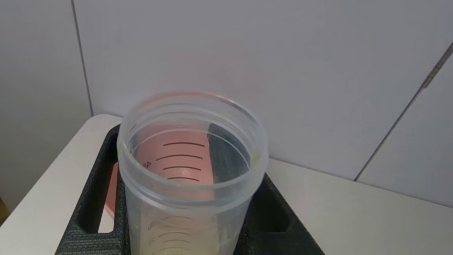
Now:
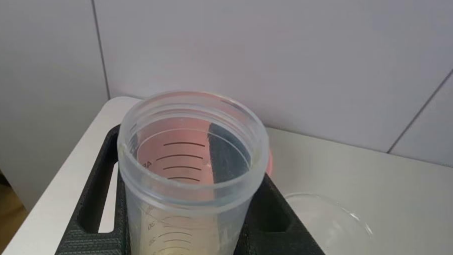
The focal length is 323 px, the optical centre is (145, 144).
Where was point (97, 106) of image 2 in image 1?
[81, 122]
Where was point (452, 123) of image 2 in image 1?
[412, 155]
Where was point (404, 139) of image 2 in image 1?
[370, 167]
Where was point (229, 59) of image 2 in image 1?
[204, 84]
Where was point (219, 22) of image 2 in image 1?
[193, 49]
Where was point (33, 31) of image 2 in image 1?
[21, 48]
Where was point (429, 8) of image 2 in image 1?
[384, 48]
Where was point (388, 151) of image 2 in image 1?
[355, 179]
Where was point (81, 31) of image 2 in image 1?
[66, 51]
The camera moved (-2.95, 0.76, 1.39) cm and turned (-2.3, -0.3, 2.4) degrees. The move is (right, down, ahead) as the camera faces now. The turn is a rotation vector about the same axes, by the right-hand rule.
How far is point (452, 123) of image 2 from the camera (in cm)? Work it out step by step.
Same point in image 1: (412, 155)
Lens distortion: small
With the camera's turn undone = (412, 155) rotated by (2.3, 0.3, -2.4) degrees = (415, 131)
Disparity in x = 415 - 452 = -37 px
Pixels from centre = 415 - 145 = 270 px
Depth = (focal length × move right - pixels from centre × move ahead) / disparity = (323 × (-2.95) - 270 × 1.39) / (-37) = (-952.85 - 375.3) / (-37) = -1328.15 / (-37) = 35.9 cm
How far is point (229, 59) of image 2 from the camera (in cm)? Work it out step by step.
Same point in image 1: (204, 84)
Lens distortion: small
With the camera's turn undone = (204, 84) rotated by (2.3, 0.3, -2.4) degrees = (203, 68)
Disparity in x = 203 - 229 = -26 px
Pixels from centre = 203 - 145 = 58 px
Depth = (focal length × move right - pixels from centre × move ahead) / disparity = (323 × (-2.95) - 58 × 1.39) / (-26) = (-952.85 - 80.62) / (-26) = -1033.47 / (-26) = 39.7 cm
